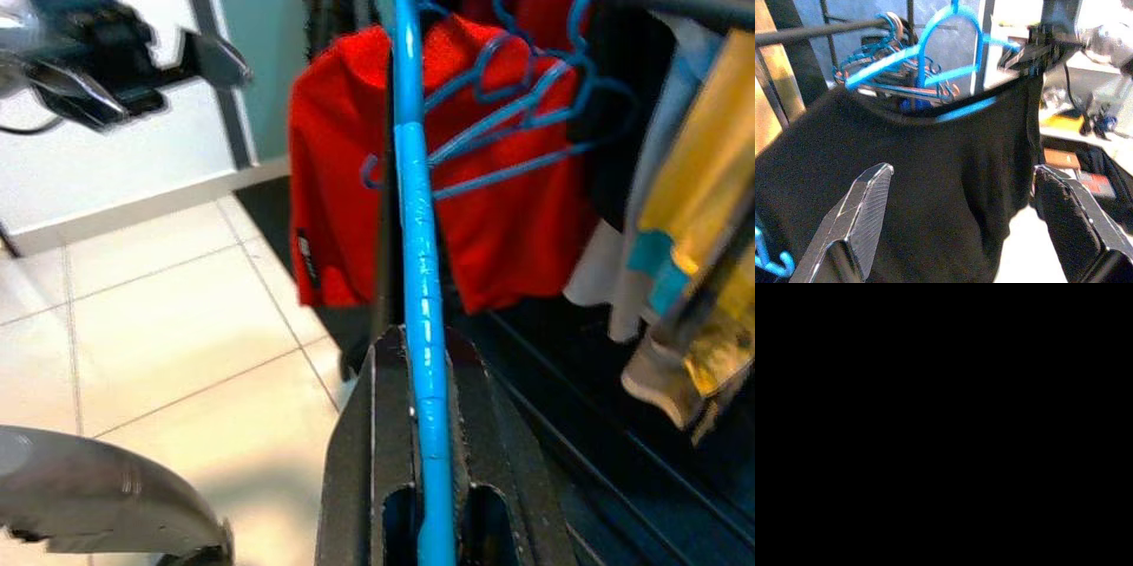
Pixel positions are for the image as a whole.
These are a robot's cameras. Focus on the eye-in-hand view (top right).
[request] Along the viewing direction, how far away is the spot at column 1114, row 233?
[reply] It's 6.7 cm away.
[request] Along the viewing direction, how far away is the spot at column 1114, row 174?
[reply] It's 93.5 cm away.
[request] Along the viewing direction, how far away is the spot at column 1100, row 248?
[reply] It's 6.5 cm away.
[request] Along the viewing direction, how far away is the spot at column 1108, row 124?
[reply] It's 104.1 cm away.
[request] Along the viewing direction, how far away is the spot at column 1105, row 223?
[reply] It's 6.9 cm away.
